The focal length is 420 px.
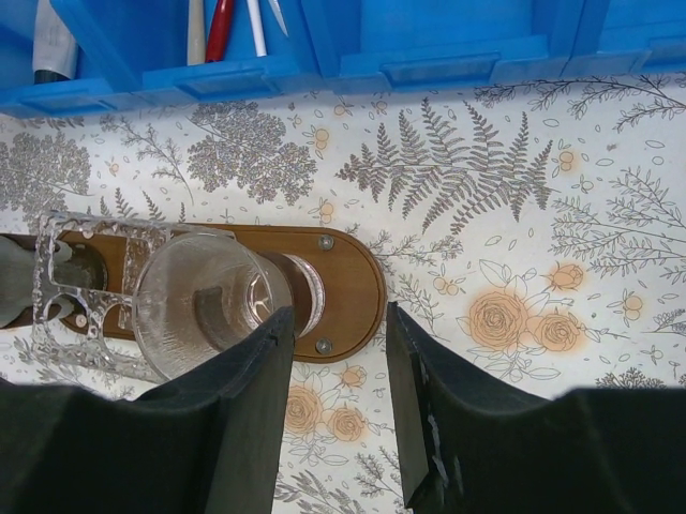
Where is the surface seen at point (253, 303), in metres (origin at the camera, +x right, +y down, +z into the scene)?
(-0.067, 0.031, 0.314)

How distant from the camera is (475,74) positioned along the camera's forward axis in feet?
0.90

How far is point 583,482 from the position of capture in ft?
0.11

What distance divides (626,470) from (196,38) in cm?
40.9

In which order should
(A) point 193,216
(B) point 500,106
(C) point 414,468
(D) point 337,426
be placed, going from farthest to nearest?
(A) point 193,216 > (D) point 337,426 > (B) point 500,106 > (C) point 414,468

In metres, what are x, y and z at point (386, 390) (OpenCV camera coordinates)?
(0.033, 0.099, 0.324)

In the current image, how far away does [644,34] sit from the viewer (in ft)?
0.76

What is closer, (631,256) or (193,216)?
(631,256)

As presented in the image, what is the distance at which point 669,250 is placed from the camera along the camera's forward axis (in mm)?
276

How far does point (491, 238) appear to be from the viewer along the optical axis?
0.30m

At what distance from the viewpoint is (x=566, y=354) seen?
0.29 meters

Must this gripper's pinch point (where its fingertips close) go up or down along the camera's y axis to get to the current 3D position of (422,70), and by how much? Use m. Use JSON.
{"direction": "up", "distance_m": 0.144}

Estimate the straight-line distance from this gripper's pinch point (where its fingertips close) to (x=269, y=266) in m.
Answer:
0.09

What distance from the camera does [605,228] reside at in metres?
0.29

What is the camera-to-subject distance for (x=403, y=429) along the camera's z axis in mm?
107

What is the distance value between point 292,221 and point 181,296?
0.405 ft

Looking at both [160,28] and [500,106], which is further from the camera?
[160,28]

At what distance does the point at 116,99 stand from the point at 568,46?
0.33 metres

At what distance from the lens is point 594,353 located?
0.29 m

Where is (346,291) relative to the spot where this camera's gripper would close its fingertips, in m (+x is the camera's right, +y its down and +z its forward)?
(0.004, 0.003, 0.156)

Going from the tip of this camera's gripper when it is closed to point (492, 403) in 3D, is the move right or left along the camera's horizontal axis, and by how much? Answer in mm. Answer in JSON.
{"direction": "right", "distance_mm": 25}

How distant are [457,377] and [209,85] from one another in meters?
0.30

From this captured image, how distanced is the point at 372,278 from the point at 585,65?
189 millimetres

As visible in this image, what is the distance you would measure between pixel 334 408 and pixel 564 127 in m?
0.27

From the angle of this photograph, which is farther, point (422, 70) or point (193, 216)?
point (193, 216)

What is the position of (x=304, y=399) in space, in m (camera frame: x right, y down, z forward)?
(-0.031, 0.112, 0.341)

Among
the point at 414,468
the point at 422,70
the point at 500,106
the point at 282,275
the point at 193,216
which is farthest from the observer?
the point at 193,216
